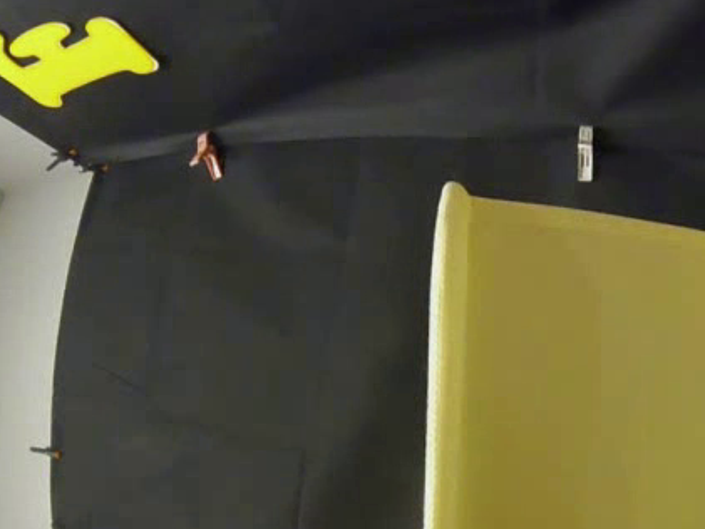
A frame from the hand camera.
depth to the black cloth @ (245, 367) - 105.4 cm
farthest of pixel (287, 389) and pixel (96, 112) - pixel (96, 112)
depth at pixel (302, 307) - 104.4 cm
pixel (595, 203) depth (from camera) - 86.5 cm
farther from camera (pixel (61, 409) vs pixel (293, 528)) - pixel (61, 409)
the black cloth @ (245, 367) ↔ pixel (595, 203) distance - 73.5 cm
